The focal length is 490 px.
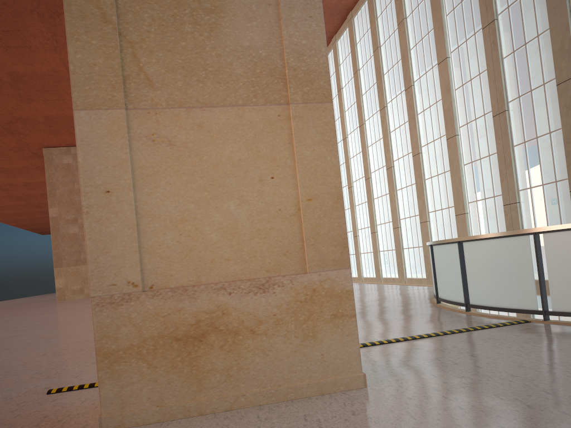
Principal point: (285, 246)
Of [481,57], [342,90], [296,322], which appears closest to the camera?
[296,322]

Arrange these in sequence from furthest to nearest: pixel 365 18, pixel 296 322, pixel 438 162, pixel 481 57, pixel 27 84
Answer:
pixel 27 84 > pixel 365 18 > pixel 438 162 > pixel 481 57 > pixel 296 322

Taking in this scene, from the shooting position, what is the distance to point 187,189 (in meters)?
5.70

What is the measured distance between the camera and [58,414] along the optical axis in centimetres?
623

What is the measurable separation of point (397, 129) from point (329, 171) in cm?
2283

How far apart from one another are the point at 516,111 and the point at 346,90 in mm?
17583

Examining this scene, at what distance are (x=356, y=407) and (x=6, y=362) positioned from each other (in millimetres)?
9396

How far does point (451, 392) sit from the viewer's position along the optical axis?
543cm

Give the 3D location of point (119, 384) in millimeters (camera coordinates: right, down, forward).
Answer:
(-1816, 1506, 5385)

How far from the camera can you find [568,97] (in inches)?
617

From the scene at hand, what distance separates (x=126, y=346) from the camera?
214 inches

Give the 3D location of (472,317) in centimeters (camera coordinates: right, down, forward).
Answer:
(404, 155, 1066)

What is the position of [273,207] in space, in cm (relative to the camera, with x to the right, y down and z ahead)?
(-14, -47, 591)

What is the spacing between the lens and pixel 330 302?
5.97 m

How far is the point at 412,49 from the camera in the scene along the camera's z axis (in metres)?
25.1

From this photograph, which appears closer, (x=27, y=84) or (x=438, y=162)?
(x=438, y=162)

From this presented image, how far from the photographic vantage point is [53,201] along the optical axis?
55.7 metres

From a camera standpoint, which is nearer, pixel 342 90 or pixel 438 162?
pixel 438 162

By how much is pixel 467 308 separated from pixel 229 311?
7.66 m

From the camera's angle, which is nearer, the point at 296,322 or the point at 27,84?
the point at 296,322

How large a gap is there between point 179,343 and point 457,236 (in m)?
19.5

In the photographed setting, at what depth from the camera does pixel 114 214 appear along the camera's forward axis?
18.0 feet

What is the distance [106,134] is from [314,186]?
8.06ft
